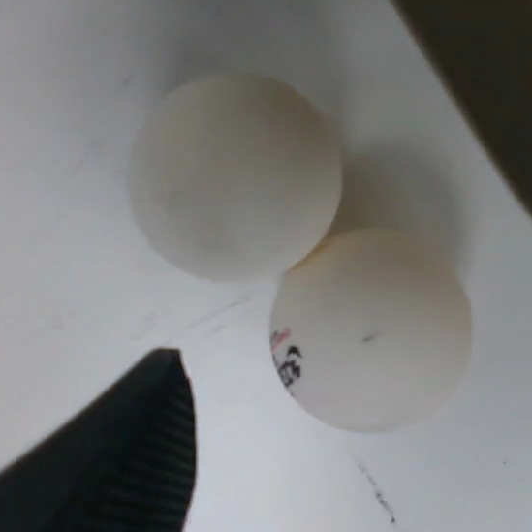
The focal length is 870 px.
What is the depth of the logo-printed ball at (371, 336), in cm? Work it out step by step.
Physical span ≈ 3.9 cm
Edge pixels: (371, 228), (371, 432)
Apparent span = 432 - 228 = 204 px
Distance = focal length × physical span / apparent span = 870 × 3.9 / 204 = 16.6 cm
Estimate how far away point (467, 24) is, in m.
0.100
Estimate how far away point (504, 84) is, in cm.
10.1
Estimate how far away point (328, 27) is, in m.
0.184
